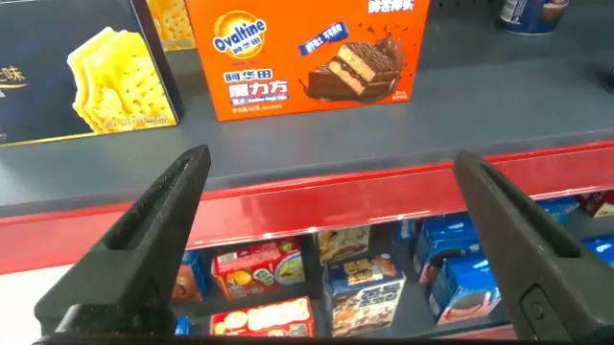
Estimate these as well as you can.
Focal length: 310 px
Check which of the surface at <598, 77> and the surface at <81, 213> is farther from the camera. the surface at <598, 77>
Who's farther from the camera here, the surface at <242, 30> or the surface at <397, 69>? the surface at <397, 69>
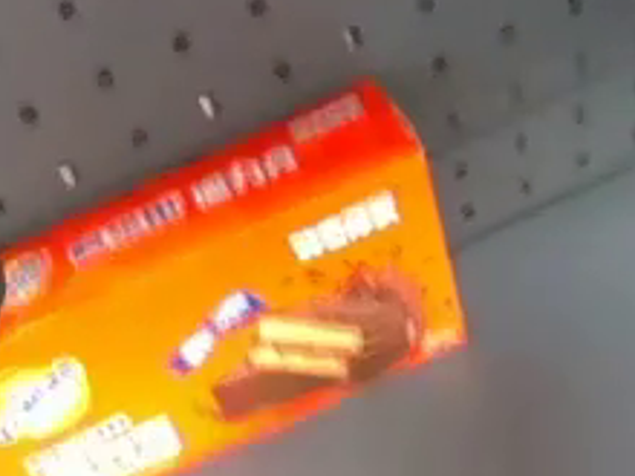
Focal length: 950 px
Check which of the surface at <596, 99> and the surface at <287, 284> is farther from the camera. the surface at <596, 99>
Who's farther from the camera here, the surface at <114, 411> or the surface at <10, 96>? the surface at <114, 411>
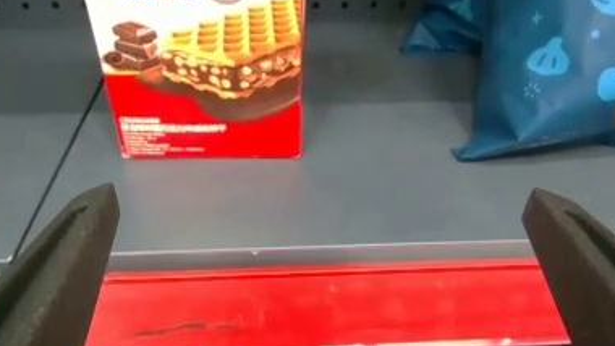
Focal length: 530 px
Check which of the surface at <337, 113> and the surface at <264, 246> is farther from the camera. the surface at <337, 113>
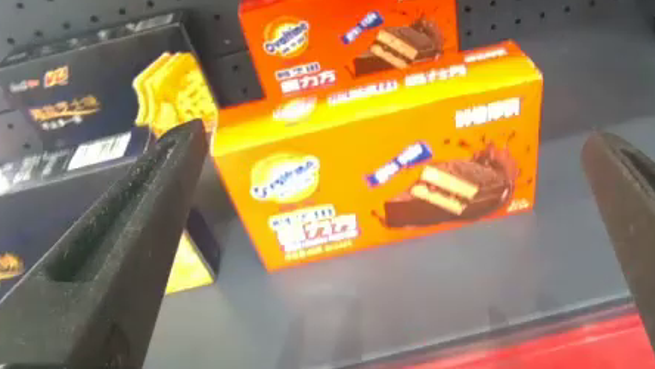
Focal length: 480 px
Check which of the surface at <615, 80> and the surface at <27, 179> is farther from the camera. the surface at <615, 80>
